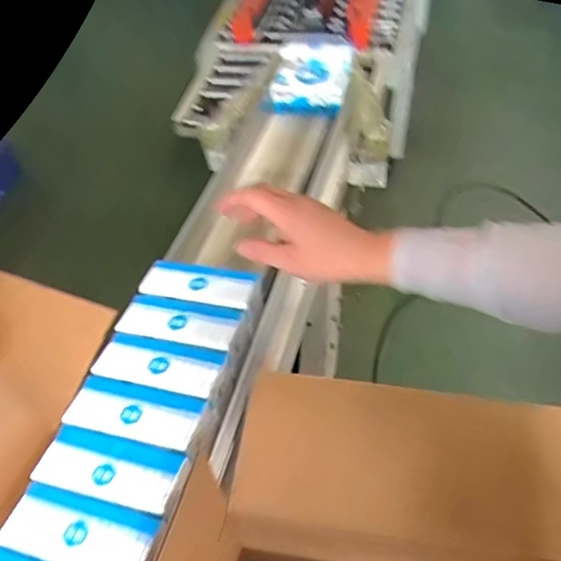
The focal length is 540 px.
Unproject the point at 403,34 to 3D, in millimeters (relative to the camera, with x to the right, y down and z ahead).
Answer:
(411, -819, 1812)

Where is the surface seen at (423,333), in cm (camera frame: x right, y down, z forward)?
(42.7, 15.7, 161.7)

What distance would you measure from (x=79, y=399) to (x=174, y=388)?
0.326 ft

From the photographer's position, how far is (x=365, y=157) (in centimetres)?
93.4

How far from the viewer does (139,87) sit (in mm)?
1841

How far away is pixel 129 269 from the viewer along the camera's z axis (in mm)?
2334

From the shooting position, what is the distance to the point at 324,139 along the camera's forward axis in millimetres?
954

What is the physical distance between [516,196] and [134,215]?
1454 mm

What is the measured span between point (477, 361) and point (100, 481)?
1376 mm

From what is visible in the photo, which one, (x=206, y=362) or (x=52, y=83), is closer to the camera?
(x=206, y=362)

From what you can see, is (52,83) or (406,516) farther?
(52,83)

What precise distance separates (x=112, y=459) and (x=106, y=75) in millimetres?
1620

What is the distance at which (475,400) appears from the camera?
1.909 ft

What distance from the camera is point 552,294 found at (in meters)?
0.413

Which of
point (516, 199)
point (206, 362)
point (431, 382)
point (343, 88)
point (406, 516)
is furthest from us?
point (516, 199)

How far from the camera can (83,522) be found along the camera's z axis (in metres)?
0.485

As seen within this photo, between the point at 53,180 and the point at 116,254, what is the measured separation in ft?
1.279

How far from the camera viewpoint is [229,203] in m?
0.517

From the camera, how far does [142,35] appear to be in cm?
173.1

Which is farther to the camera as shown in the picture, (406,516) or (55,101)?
(55,101)

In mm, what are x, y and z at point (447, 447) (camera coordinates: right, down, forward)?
(174, 174, 569)

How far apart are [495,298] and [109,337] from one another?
412mm

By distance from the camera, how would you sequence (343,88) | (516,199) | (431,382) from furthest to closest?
1. (516,199)
2. (431,382)
3. (343,88)
